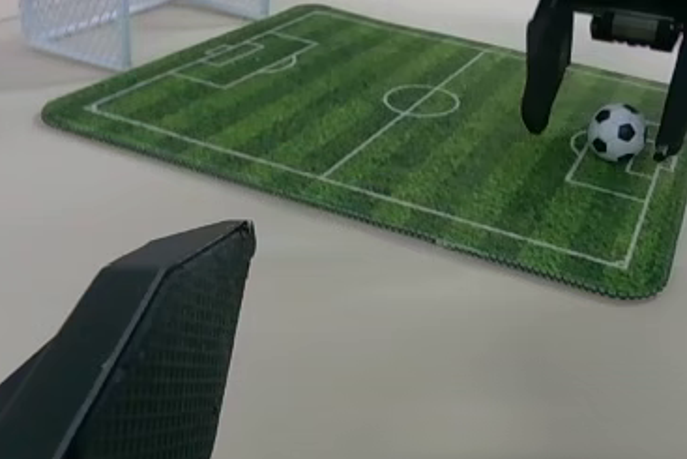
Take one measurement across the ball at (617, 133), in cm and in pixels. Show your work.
Actual size ≈ 2.2 cm
Edge pixels: (617, 103), (617, 162)
Size in the image = 162 - 103 = 59 px
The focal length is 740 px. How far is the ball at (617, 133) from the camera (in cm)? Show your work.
Depth = focal length * actual size / size in the image = 740 * 2.2 / 59 = 27.6 cm
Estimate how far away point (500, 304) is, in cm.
19.6
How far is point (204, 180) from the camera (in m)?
0.237
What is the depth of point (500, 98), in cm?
31.9
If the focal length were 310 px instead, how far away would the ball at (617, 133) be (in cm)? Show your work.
Depth = focal length * actual size / size in the image = 310 * 2.2 / 59 = 11.6 cm
